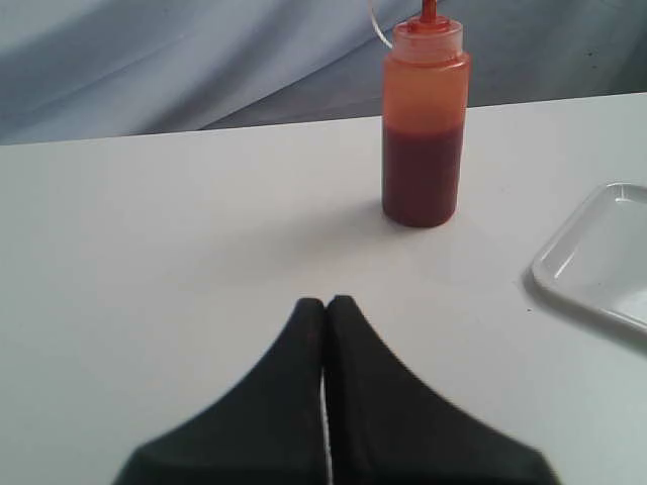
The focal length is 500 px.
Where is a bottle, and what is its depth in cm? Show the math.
Pixel: (428, 63)
Edge pixels: (383, 109), (464, 117)
Apparent size = sqrt((464 - 383)**2 + (117 - 109)**2) = 81 px
Actual size ~ 6.7 cm
Depth = focal length * actual size / apparent size = 500 * 6.7 / 81 = 41.4 cm
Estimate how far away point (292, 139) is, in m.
0.65
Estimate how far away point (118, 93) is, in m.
1.20
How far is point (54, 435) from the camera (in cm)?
30.4
